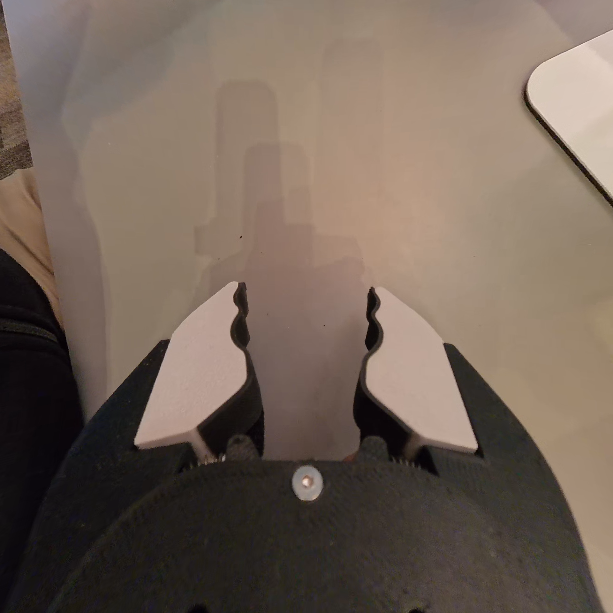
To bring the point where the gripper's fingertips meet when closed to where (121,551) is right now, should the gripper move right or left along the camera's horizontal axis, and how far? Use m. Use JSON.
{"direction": "left", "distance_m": 0.030}

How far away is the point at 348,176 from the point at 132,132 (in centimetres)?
18.8

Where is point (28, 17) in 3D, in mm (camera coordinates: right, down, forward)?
(-285, -296, 263)

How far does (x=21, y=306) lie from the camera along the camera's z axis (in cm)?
17.2

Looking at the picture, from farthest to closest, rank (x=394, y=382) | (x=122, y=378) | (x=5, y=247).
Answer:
1. (x=5, y=247)
2. (x=122, y=378)
3. (x=394, y=382)

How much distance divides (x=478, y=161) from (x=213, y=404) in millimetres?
222

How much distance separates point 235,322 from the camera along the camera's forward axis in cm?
9.6

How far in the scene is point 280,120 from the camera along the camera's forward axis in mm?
204

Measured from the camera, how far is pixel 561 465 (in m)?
0.138

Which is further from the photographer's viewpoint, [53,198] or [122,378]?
[53,198]

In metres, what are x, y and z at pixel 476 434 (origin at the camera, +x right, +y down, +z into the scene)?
(0.041, 0.031, 0.062)

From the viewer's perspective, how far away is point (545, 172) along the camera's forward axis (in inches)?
6.77

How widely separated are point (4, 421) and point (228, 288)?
0.501 ft

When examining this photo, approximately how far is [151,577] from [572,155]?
281mm

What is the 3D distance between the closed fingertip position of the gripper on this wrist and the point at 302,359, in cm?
4.9

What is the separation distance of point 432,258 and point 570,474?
0.450 feet

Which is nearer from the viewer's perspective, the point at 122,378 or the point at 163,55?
the point at 122,378

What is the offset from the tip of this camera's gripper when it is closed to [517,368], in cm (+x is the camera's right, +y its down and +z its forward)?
(12.2, 4.7, 0.6)

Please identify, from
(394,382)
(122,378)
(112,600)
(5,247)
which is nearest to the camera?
(112,600)

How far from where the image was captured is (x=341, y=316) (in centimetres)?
16.7

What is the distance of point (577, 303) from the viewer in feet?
0.503

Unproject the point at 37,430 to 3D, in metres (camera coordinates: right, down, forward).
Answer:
(-0.160, 0.074, 0.154)

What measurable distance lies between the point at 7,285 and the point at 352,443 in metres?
0.246

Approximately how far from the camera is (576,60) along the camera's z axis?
0.183 meters

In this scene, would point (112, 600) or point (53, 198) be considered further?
point (53, 198)

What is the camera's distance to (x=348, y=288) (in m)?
0.171

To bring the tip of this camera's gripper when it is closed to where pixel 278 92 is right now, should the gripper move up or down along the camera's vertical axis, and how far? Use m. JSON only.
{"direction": "up", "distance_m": 0.165}
